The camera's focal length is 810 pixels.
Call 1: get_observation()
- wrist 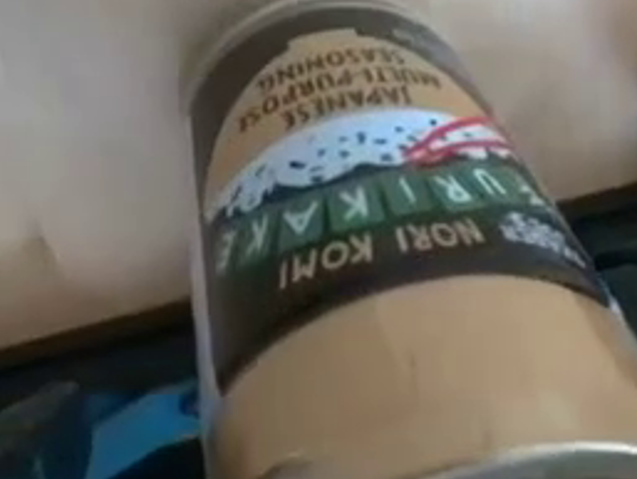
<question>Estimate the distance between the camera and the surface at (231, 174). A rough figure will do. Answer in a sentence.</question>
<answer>Its depth is about 0.12 m.</answer>
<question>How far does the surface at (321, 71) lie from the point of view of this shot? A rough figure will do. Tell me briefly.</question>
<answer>Somewhere near 0.13 m.</answer>
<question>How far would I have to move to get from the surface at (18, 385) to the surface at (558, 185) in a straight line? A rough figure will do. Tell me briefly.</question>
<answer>Looks like 0.14 m.</answer>
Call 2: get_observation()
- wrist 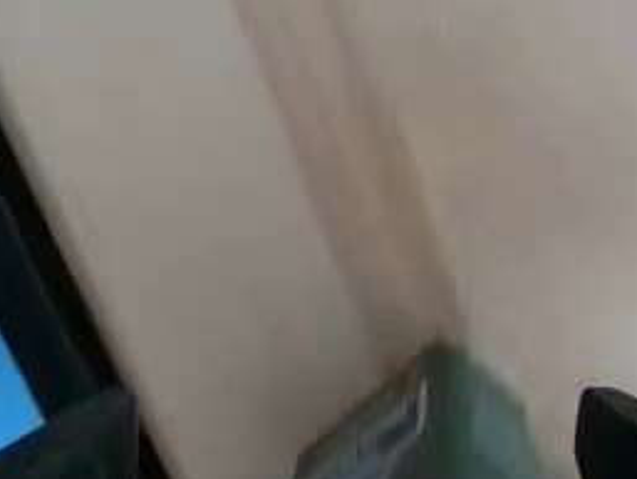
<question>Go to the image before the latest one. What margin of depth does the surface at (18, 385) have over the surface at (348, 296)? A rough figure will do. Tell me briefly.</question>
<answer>Something like 0.10 m.</answer>
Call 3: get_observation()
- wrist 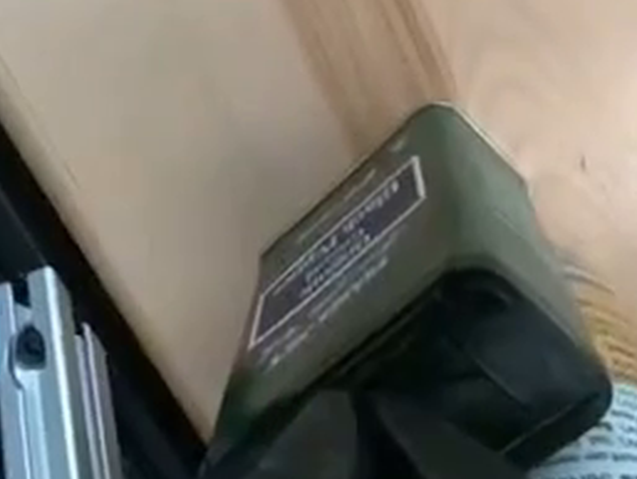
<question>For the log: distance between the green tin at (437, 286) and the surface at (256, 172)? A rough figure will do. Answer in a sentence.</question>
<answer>The distance is about 0.08 m.</answer>
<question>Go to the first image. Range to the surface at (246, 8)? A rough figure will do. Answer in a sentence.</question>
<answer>That's 0.16 m.</answer>
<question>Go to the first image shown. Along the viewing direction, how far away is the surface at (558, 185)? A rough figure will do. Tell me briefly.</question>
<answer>0.20 m, roughly.</answer>
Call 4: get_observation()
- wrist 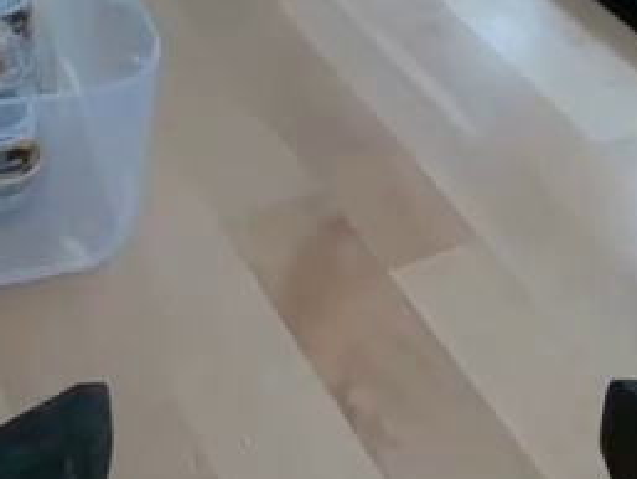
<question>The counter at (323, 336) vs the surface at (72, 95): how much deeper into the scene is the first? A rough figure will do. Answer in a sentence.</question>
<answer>Depth difference is 0.06 m.</answer>
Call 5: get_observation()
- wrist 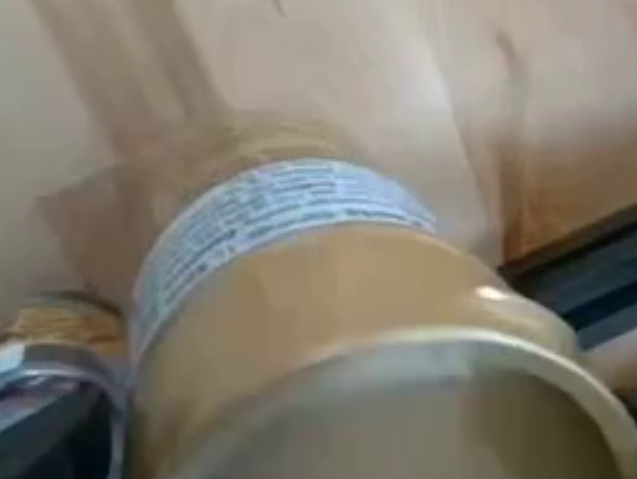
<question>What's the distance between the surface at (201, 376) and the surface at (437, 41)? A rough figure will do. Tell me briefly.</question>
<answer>roughly 0.12 m</answer>
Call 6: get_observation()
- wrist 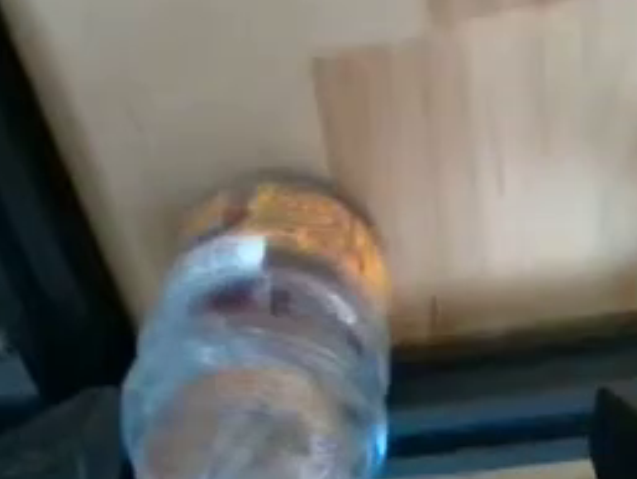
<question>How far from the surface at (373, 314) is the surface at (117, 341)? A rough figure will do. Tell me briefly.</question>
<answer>Straight line: 0.06 m.</answer>
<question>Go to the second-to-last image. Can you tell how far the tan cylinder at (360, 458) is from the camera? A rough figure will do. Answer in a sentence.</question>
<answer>It's 0.08 m away.</answer>
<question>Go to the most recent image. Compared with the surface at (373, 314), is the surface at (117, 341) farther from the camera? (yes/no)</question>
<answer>Yes</answer>
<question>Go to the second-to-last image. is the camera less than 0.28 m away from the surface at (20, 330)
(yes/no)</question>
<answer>Yes</answer>
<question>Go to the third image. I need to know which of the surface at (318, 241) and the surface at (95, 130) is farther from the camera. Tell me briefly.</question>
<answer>Looks like the surface at (95, 130).</answer>
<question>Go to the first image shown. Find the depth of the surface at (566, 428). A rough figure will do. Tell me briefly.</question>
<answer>Estimated at 0.08 m.</answer>
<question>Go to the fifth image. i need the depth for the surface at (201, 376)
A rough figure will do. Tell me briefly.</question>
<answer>0.08 m or so.</answer>
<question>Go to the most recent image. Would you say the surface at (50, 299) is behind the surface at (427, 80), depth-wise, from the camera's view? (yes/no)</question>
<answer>Yes</answer>
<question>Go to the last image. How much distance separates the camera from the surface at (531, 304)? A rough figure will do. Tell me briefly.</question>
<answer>0.16 m, roughly.</answer>
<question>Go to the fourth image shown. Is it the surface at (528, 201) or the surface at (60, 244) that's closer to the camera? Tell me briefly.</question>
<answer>The surface at (60, 244), it seems.</answer>
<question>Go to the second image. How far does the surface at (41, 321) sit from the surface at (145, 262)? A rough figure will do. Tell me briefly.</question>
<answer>0.03 m or so.</answer>
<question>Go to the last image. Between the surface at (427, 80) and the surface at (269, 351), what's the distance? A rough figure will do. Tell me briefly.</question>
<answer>About 0.06 m, straight-line.</answer>
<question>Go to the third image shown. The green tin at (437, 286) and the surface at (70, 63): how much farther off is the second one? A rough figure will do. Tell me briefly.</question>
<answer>Approximately 0.07 m.</answer>
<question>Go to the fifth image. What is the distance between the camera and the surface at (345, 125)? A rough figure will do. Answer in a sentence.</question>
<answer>It's about 0.18 m away.</answer>
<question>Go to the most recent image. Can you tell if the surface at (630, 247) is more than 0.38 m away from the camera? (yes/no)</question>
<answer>No</answer>
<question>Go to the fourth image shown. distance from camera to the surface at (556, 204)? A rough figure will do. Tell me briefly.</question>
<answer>Maybe 0.35 m.</answer>
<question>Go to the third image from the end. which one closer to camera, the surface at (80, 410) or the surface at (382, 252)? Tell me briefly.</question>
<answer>Looks like the surface at (80, 410).</answer>
